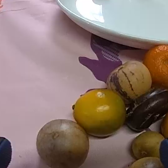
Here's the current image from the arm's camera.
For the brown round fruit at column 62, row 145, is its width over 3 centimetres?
Yes.
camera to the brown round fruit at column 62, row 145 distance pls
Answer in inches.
Around 5.0 inches.
